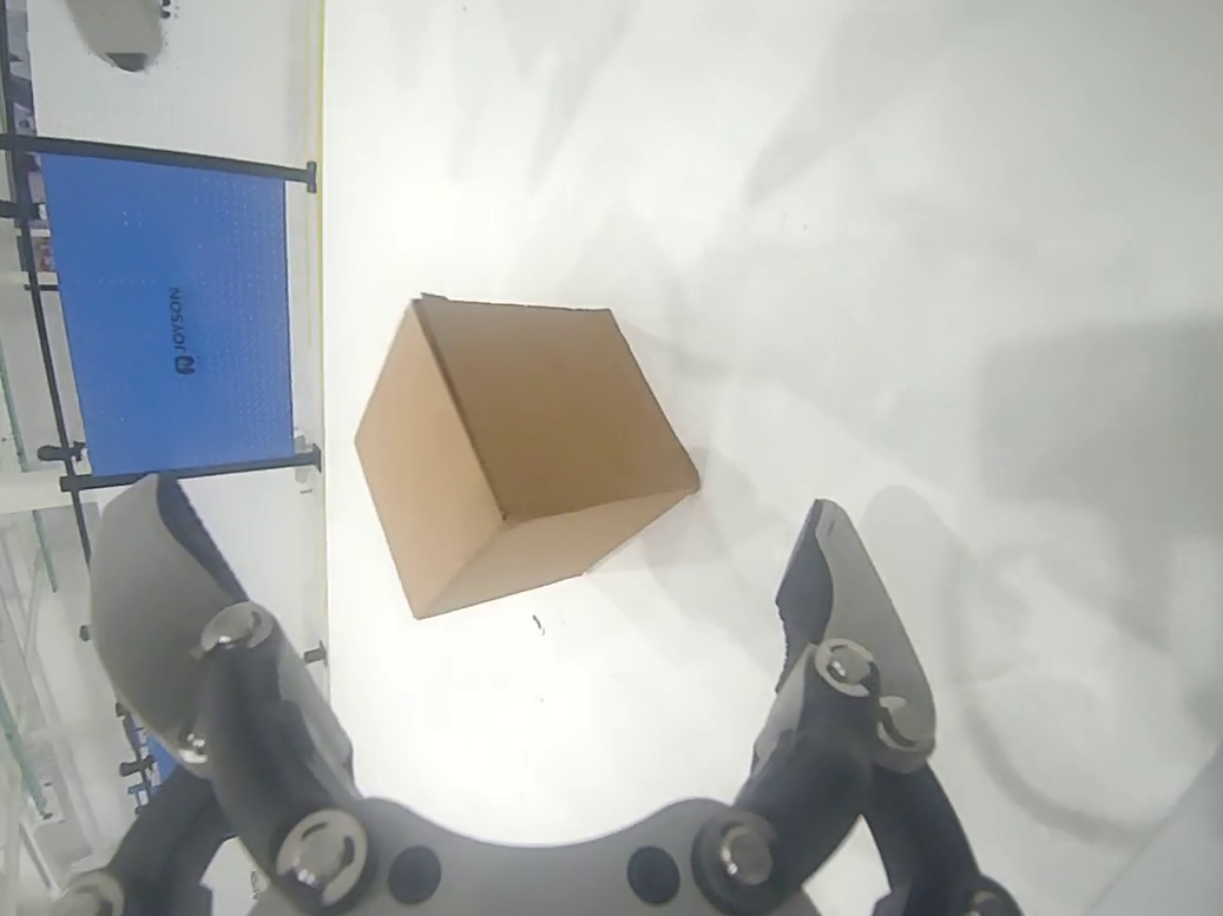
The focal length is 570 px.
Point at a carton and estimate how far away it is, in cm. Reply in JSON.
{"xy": [519, 453], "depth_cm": 15.8}
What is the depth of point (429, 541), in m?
0.18
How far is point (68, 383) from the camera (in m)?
2.51
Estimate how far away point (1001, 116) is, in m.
0.11
